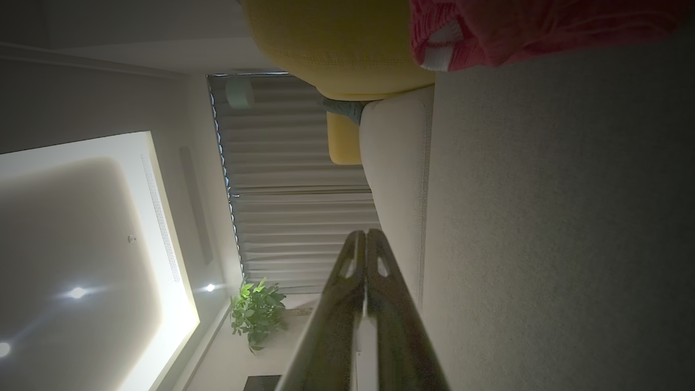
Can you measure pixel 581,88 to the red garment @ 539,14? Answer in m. 0.068
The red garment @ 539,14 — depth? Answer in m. 0.093
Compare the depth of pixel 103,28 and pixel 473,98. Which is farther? pixel 103,28
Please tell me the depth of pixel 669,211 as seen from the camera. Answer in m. 0.100
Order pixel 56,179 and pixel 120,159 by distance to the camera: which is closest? pixel 56,179
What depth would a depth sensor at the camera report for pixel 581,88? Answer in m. 0.138
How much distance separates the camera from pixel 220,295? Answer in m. 4.229
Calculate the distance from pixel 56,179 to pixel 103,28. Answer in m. 1.033
